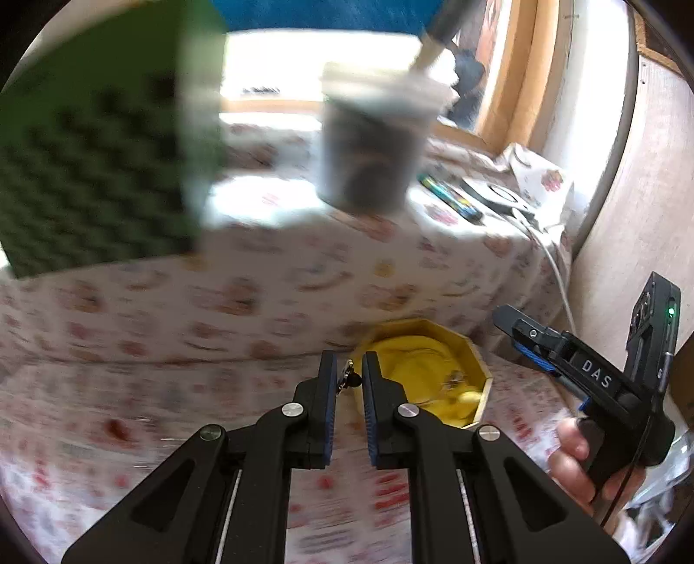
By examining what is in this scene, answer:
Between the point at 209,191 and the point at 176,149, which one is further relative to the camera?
the point at 209,191

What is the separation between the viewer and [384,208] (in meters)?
0.183

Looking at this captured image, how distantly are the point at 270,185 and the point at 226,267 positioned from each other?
0.243 feet

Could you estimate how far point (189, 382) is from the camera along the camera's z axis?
20.3 centimetres

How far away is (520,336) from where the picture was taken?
0.490ft

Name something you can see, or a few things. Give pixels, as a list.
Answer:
- small earring (348, 378)

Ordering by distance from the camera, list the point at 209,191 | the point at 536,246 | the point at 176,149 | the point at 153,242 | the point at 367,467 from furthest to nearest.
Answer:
the point at 536,246
the point at 367,467
the point at 209,191
the point at 153,242
the point at 176,149

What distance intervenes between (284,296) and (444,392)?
0.527ft

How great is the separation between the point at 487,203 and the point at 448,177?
0.191ft

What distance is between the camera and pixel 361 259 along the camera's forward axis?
184 mm

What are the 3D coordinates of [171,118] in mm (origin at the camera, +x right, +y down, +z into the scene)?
(-68, -67, 71)

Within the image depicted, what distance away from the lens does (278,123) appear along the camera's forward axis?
0.657 ft

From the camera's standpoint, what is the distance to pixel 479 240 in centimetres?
19.8

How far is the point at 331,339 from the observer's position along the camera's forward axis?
24.3cm

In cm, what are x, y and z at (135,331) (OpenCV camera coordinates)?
(-17.6, 3.5, 17.0)

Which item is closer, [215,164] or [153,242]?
[153,242]

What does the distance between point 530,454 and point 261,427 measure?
295 millimetres

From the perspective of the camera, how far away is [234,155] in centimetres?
20.1
